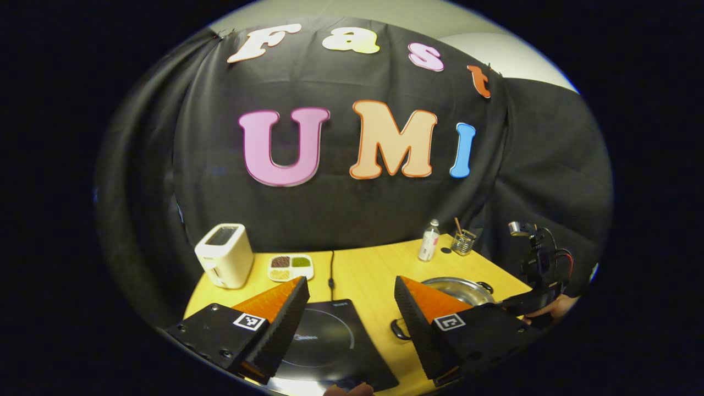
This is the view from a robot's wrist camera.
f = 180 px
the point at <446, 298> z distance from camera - 89 millimetres
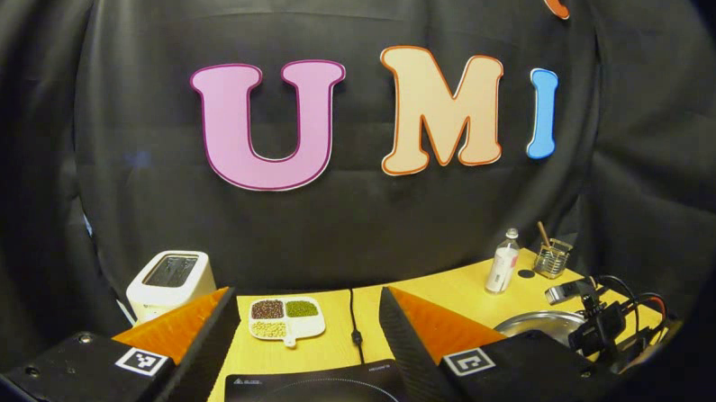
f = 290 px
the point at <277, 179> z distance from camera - 562 millimetres
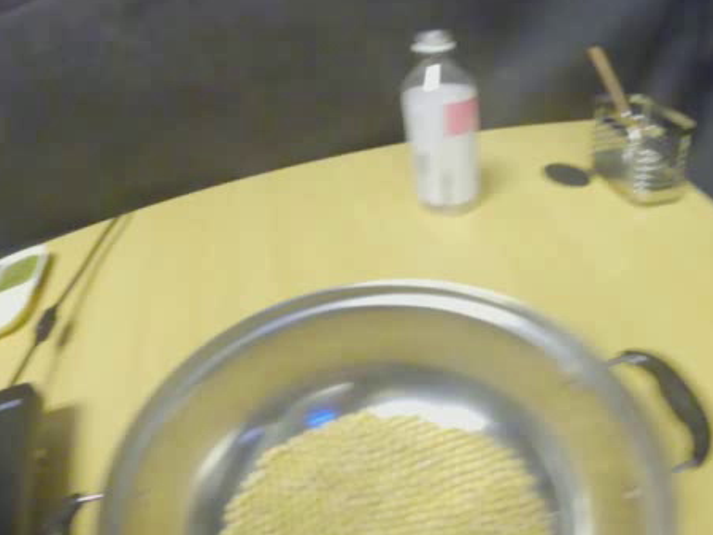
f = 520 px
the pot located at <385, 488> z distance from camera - 266 millimetres
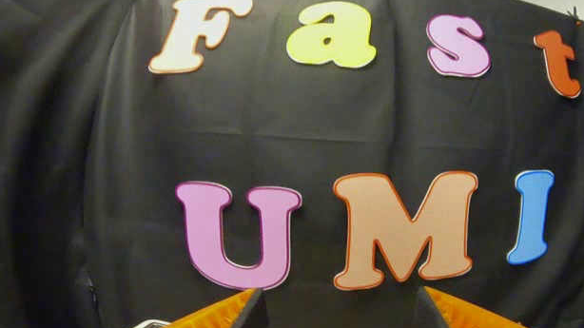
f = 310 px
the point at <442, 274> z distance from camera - 588 millimetres
